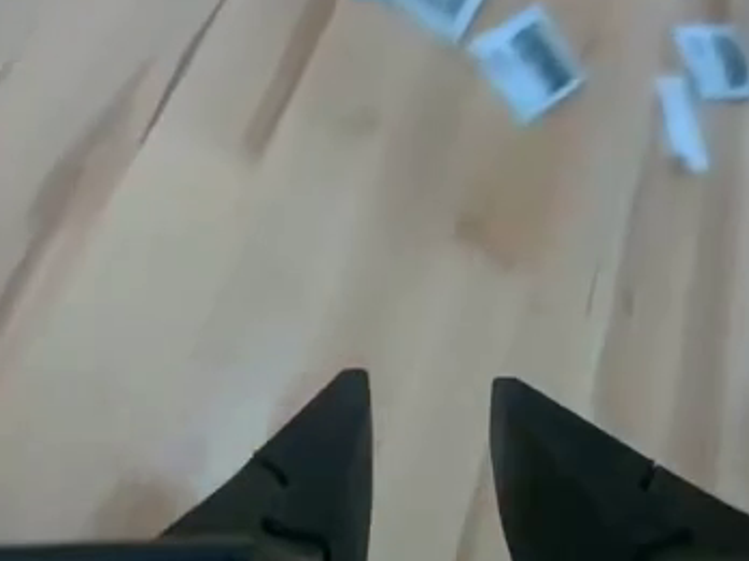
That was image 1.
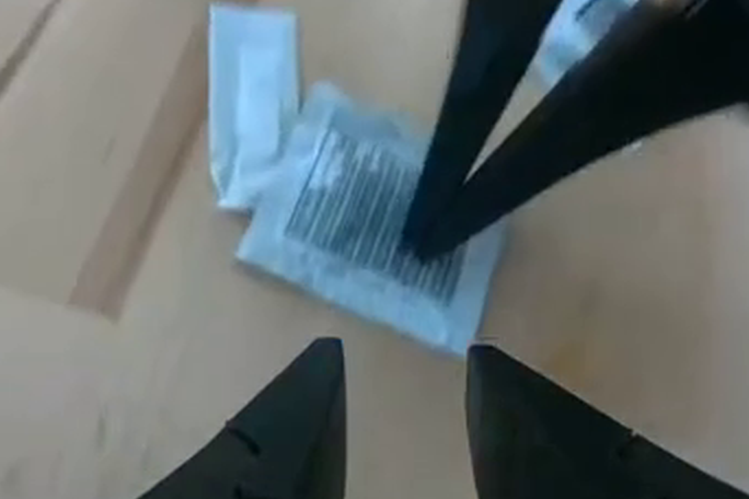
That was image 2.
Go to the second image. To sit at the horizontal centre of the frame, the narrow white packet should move right.
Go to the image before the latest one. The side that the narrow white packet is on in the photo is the right.
